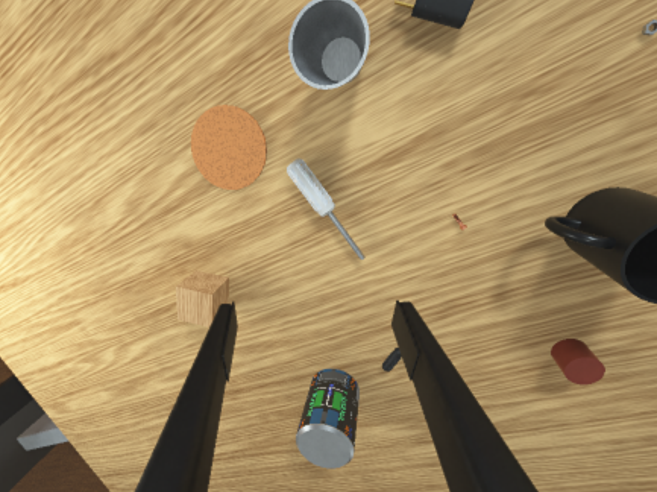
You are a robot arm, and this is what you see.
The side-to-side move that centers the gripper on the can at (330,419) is 1.6 in right.
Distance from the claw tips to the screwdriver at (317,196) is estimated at 10.3 in.
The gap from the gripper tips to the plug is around 12.4 in.
